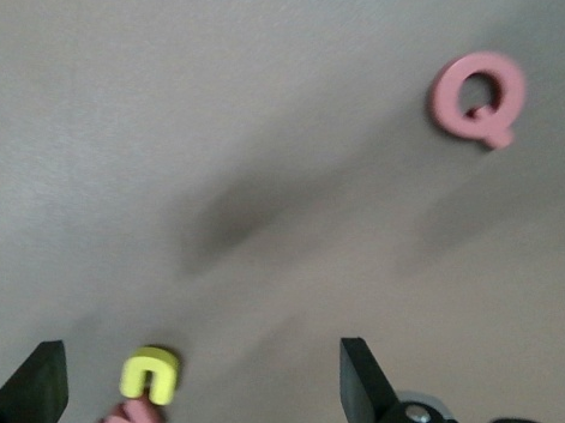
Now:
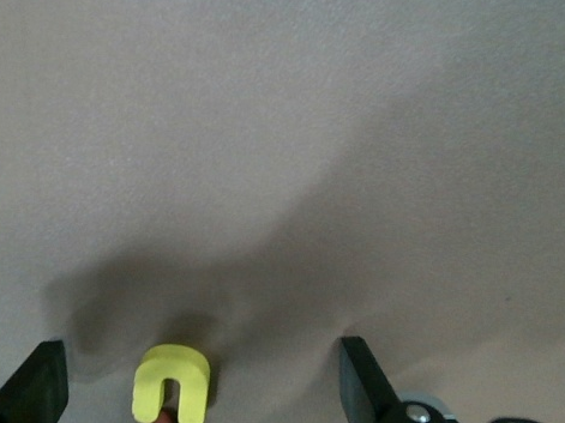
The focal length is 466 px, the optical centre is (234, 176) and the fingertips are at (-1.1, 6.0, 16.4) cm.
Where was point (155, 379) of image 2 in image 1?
[137, 370]
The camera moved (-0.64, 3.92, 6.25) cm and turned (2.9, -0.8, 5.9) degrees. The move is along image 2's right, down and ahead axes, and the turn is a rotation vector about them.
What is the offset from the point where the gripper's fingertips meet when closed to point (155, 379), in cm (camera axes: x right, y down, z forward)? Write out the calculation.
Same point in image 1: (137, 370)
Lens distortion: small, but the shift is too small to rely on once the turn is undone
Depth by eye ≈ 14.1 cm
Right of the camera = (x − centre x) × depth / focal length = (155 − 234) × 14.1 / 466 = -2.4 cm
Down from the camera = (y − centre y) × depth / focal length = (379 − 176) × 14.1 / 466 = 6.1 cm
Offset = (right, down, depth) − fingertips = (-2.4, 6.1, 14.1) − (-1.1, 6.0, 16.4) = (-1.3, 0.1, -2.3) cm
Between the fingers? yes
